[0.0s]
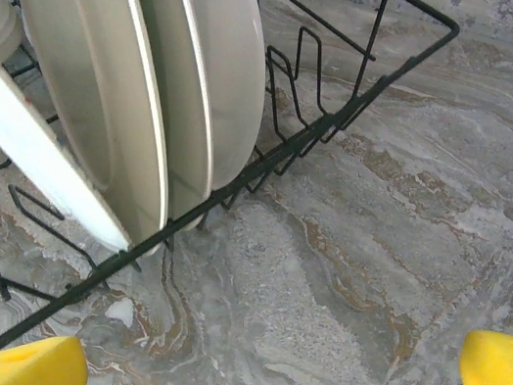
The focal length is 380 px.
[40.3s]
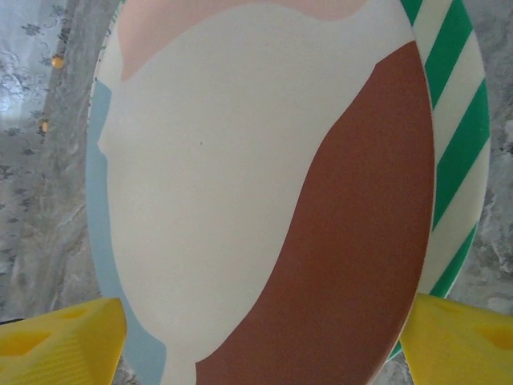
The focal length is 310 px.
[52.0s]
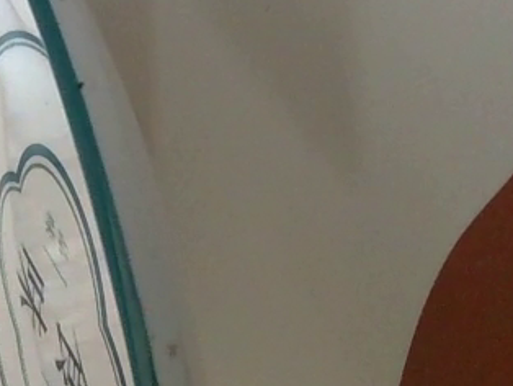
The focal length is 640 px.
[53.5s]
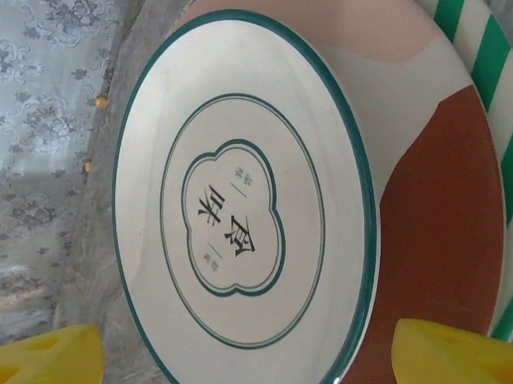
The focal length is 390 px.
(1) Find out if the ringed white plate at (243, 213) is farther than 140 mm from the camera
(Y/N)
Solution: Y.
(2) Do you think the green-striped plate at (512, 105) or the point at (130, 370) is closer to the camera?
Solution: The green-striped plate at (512, 105).
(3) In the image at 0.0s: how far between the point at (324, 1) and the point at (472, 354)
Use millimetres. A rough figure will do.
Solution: 464 mm.
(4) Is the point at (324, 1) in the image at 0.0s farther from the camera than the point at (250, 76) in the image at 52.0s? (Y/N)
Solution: Y.
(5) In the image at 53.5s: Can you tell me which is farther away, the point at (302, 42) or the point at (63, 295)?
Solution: The point at (63, 295).
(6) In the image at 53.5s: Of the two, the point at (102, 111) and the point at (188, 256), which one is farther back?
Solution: The point at (102, 111).
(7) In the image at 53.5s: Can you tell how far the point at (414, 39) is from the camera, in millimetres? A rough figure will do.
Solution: 138 mm.
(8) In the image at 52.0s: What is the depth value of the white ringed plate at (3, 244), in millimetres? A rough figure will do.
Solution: 163 mm.
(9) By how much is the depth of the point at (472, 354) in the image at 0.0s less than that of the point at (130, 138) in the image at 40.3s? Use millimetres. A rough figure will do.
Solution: 126 mm.
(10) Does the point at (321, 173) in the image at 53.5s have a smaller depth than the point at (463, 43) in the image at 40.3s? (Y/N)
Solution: N.
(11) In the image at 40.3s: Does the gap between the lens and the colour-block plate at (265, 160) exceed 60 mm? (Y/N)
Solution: Y.
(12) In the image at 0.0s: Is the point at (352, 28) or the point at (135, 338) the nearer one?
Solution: The point at (135, 338).
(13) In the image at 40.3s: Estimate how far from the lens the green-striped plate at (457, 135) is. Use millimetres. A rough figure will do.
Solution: 88 mm.
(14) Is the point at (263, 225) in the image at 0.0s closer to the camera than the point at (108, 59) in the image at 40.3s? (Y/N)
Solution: N.
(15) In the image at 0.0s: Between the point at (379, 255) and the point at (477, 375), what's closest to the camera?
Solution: The point at (477, 375).
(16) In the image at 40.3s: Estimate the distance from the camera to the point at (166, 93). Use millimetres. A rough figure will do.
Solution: 188 mm.
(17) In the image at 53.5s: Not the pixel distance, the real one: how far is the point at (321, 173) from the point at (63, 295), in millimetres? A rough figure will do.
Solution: 429 mm.
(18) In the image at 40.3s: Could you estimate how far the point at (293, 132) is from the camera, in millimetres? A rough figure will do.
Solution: 131 mm.
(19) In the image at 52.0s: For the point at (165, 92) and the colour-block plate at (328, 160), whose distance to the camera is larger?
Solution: The point at (165, 92).
